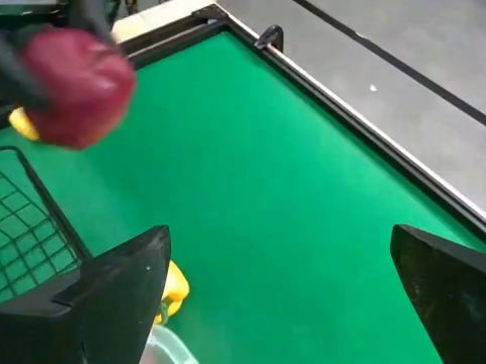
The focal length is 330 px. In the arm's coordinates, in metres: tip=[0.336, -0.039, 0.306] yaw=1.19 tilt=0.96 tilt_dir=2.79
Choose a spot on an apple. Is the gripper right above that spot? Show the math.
Apple: at (79, 83)
Going straight down, the gripper lands at: (275, 355)
Gap right in the picture ≈ -0.111 m
Gap up in the picture ≈ 0.104 m
Picture right, in the arm's axes = (cos(yaw), sin(yaw)) = (cos(1.19), sin(1.19)) = (0.372, 0.928)
Picture up, in the arm's axes = (-sin(yaw), cos(yaw)) = (-0.928, 0.372)
Move = gap right × picture right + gap up × picture up = -0.111 × (0.372, 0.928) + 0.104 × (-0.928, 0.372) = (-0.138, -0.064) m
Target = tip + move = (0.336, -0.039) + (-0.138, -0.064) = (0.198, -0.103) m
Distance to move = √((-0.138)² + (-0.064)²) = 0.152 m
Lined up (within 0.02 m)? 0.152 ≥ 0.02, so no
